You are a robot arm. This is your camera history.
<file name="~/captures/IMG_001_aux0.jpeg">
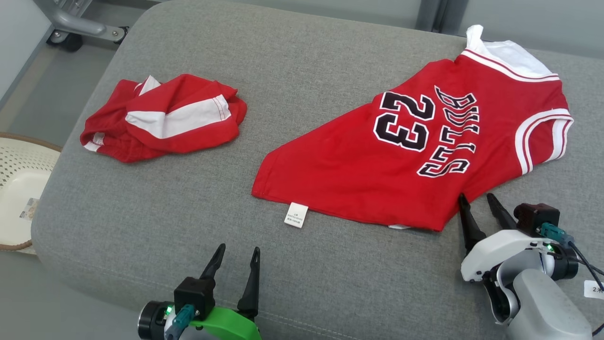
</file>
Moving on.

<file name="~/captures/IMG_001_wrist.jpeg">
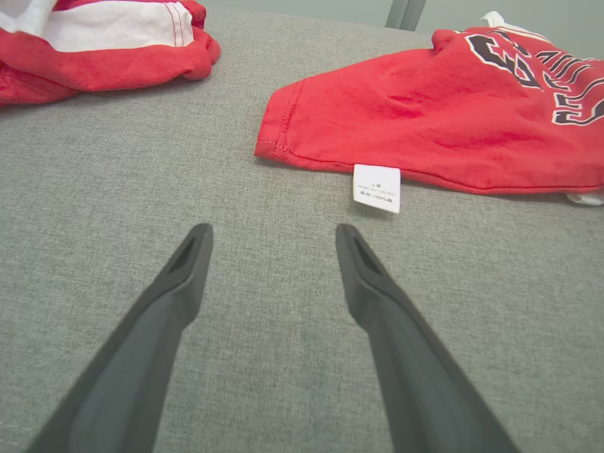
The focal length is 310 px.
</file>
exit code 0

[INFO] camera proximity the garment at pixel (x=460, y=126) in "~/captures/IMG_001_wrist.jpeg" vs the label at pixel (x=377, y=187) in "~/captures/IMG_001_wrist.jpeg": label
